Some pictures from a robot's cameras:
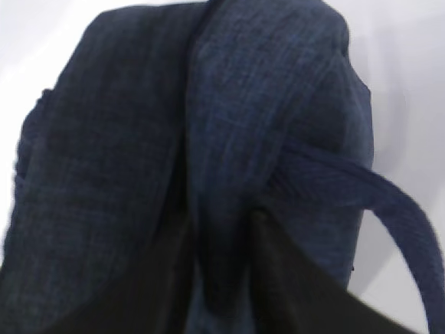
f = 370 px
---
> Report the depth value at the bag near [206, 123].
~108 millimetres
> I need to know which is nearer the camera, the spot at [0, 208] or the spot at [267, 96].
the spot at [267, 96]
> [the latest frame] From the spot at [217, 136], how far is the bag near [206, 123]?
~5 millimetres
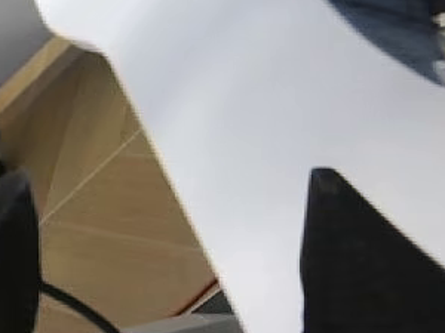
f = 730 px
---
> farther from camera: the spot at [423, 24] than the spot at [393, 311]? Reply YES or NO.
YES
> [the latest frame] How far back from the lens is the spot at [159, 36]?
~357 millimetres
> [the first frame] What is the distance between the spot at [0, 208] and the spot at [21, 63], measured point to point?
~187 millimetres
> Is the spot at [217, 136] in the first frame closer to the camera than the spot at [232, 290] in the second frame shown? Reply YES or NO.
YES
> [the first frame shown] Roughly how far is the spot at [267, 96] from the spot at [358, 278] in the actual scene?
~207 millimetres
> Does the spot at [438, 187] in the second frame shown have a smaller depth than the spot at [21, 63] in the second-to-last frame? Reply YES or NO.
YES
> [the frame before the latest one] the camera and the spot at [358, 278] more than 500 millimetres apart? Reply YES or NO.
NO
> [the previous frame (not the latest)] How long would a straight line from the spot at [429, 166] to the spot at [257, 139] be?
~193 millimetres
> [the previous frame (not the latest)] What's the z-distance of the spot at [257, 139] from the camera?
~110 millimetres
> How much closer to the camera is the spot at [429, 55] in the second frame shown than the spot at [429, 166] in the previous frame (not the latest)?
70 millimetres
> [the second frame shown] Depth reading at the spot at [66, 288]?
~1343 millimetres
